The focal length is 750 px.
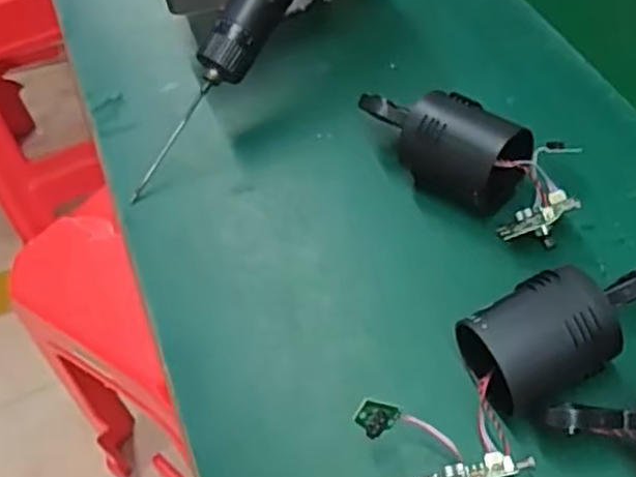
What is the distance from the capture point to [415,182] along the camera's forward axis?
483 mm

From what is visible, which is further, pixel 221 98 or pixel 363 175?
pixel 221 98

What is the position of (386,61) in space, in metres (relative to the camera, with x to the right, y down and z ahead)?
(0.055, -0.134, 0.573)

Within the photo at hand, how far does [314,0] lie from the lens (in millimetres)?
630

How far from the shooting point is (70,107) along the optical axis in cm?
199.8

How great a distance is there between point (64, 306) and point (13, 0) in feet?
2.090

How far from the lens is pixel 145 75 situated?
1.980 ft

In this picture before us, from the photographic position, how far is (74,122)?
1978 millimetres

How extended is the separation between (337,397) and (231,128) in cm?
23.7

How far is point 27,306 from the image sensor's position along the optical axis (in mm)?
887

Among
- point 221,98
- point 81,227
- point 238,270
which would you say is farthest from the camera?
point 81,227

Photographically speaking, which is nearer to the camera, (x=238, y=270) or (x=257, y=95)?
(x=238, y=270)

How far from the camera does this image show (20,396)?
4.504 ft

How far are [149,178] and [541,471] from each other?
32.0cm

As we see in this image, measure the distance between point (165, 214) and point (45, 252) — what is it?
43.9 centimetres

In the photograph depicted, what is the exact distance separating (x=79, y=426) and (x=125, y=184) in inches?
35.44

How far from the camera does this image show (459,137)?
43.5 centimetres

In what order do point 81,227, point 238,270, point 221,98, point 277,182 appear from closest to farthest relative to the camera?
point 238,270, point 277,182, point 221,98, point 81,227

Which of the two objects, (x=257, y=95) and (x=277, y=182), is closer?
(x=277, y=182)

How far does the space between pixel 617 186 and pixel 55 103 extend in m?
1.736

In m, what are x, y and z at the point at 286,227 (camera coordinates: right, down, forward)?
(-0.018, -0.006, 0.484)

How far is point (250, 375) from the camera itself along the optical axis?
1.361 ft

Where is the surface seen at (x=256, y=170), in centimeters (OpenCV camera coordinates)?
(-3.9, -4.6, 52.3)
